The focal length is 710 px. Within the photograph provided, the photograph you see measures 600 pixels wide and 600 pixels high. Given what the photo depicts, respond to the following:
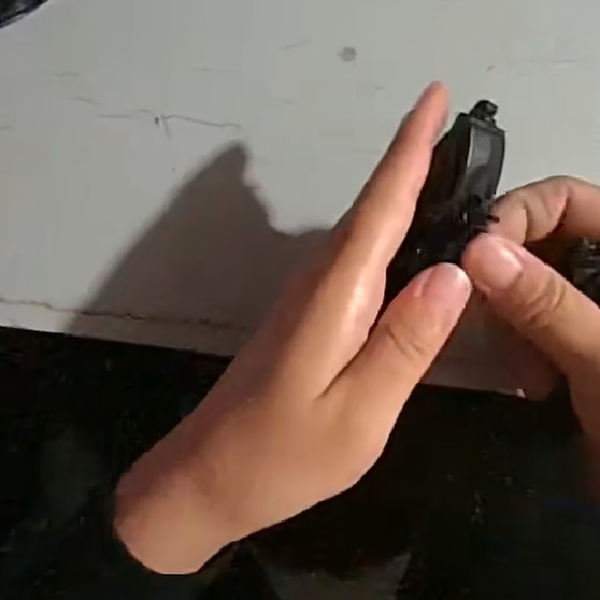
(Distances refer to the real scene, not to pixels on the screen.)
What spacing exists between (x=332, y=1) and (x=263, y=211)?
9.8 centimetres

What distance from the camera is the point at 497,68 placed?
0.29m

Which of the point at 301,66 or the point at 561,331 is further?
the point at 301,66

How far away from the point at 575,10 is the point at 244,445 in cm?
23.4

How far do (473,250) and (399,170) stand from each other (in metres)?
0.03

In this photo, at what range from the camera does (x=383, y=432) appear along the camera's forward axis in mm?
211

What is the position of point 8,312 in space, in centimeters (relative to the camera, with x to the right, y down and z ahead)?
(-12.0, 0.4, 28.9)

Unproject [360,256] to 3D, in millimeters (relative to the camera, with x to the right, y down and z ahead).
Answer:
(18, -13, 210)

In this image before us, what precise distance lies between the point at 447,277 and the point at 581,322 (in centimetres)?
3.8

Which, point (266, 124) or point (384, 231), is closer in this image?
point (384, 231)

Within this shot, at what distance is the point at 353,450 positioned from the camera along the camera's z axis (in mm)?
209

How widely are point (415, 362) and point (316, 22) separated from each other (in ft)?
0.55

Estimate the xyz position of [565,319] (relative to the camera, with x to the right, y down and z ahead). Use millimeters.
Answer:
(75, 5, 205)

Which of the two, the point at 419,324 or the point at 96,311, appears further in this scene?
the point at 96,311

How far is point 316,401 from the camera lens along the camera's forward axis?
20.5 cm

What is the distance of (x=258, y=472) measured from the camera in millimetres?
206

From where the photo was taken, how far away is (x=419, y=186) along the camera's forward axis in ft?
0.72

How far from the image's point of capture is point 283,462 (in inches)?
8.07

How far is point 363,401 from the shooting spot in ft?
0.68

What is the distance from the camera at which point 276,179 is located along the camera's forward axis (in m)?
0.30

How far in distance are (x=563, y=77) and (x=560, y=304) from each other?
0.14m
